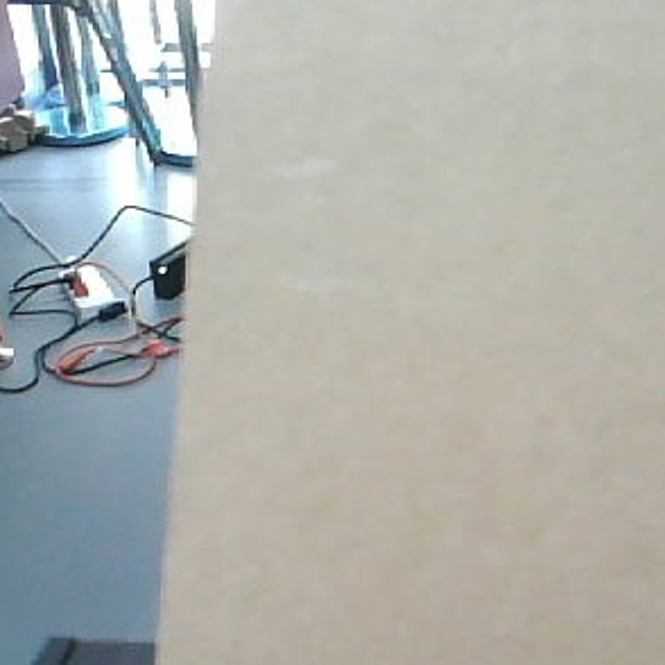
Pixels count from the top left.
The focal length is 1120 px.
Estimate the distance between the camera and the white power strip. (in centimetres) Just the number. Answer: 250.5
